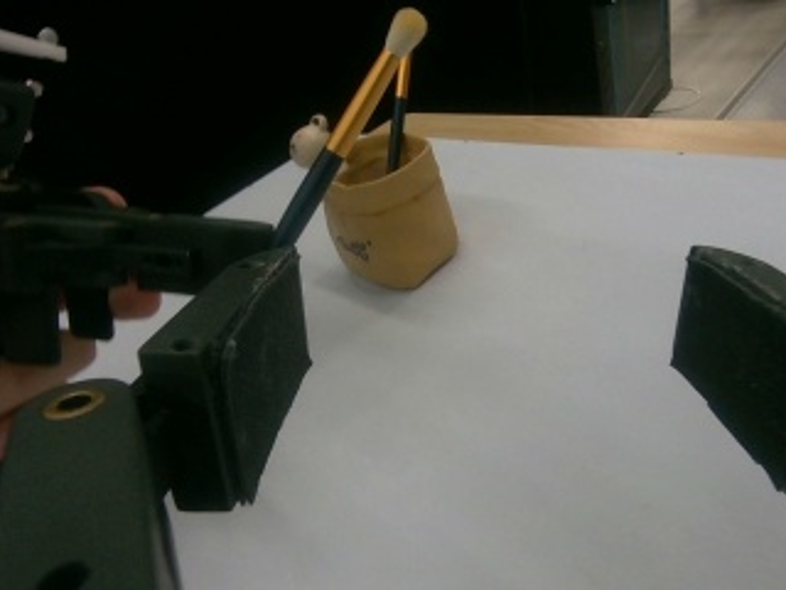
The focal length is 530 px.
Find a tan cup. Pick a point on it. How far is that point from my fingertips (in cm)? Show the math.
Where the fingertips would meet: pixel (495, 336), depth: about 11.2 cm
Tan cup: pixel (386, 210), depth: about 30.3 cm
Ahead = object depth - fingertip depth = 30.3 - 11.2 = 19.1 cm
Right of the fingertips: about -4.6 cm
Down from the fingertips: about -5.7 cm
Straight-line distance = sqrt(ahead^2 + right^2 + down^2) = sqrt(19.1^2 + (-4.6)^2 + (-5.7)^2) = 20.5 cm
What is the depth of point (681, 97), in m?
2.133
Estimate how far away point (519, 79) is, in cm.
136.8
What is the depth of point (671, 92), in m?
2.185
